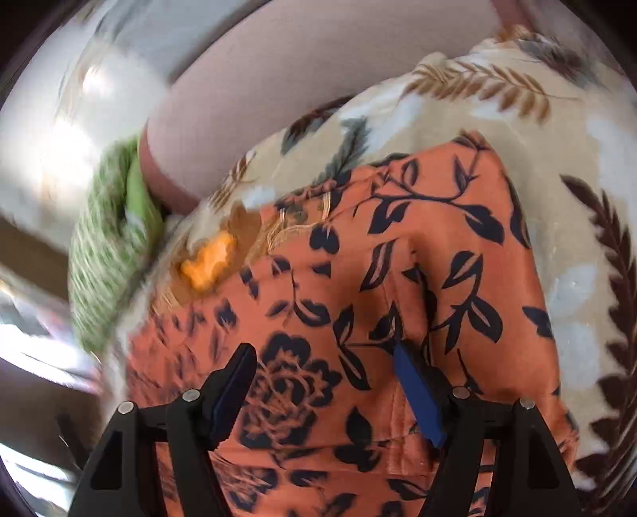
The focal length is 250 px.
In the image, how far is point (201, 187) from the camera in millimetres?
373

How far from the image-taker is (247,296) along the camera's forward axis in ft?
0.537

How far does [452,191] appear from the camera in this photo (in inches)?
4.30

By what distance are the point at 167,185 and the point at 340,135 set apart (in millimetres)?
343

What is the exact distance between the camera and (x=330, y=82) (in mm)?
249

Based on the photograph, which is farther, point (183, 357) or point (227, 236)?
point (227, 236)

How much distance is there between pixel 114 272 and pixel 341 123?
448 millimetres

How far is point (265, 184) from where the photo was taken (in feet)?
0.848

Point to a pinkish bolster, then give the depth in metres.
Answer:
[319, 80], 0.248 metres

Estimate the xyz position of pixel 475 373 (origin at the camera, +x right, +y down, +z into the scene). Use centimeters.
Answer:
(6.3, 3.9, 8.2)

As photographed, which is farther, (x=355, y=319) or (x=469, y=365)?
(x=355, y=319)

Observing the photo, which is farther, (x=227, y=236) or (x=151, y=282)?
(x=151, y=282)

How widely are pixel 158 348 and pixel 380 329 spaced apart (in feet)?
0.864

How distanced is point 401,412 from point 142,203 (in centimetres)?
50.9

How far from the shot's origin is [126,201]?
0.359m

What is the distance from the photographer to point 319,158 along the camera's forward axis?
0.716 feet

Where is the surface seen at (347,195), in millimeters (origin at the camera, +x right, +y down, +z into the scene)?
(17, -57, 157)

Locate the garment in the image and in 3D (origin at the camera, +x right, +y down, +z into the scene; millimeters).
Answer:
[358, 302], at (17, 11, 117)

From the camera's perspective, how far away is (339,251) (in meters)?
0.135
